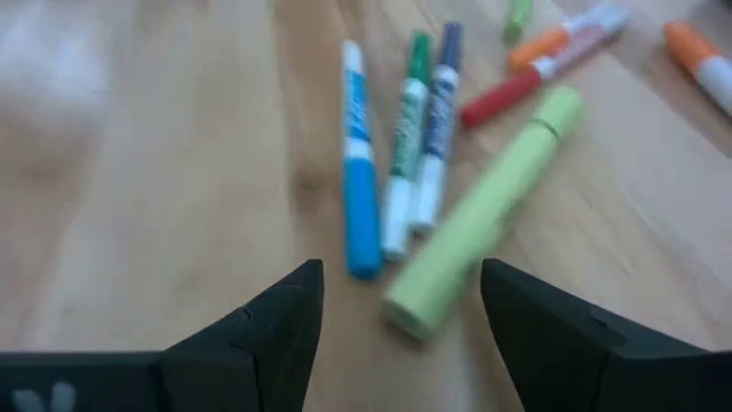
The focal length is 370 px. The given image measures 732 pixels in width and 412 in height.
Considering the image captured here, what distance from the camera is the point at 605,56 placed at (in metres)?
0.193

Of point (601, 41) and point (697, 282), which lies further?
point (601, 41)

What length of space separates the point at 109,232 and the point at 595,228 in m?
0.179

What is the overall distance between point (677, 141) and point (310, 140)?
15.6 centimetres

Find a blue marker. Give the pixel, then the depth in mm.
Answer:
(357, 172), 140 mm

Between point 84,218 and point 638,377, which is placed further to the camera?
point 84,218

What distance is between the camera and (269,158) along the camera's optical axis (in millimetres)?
160

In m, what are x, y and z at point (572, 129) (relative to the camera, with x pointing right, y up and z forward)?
(0.090, 0.034, 0.161)

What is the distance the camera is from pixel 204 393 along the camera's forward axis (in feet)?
0.144

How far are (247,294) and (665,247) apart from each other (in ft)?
0.463

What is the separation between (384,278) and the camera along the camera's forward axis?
0.403 feet

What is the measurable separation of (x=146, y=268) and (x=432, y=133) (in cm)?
11.8

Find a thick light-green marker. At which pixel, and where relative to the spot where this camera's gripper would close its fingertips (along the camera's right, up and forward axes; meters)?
(480,206), offset (0.027, 0.019, 0.012)

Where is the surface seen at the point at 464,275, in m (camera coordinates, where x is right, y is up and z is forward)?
(0.029, -0.020, 0.109)

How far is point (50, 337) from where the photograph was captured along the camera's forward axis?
116 millimetres

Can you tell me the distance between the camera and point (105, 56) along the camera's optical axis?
8.65 inches

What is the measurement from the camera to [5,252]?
13.7 cm

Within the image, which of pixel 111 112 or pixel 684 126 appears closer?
pixel 684 126

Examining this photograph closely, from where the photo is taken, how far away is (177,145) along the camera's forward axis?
16.8 cm
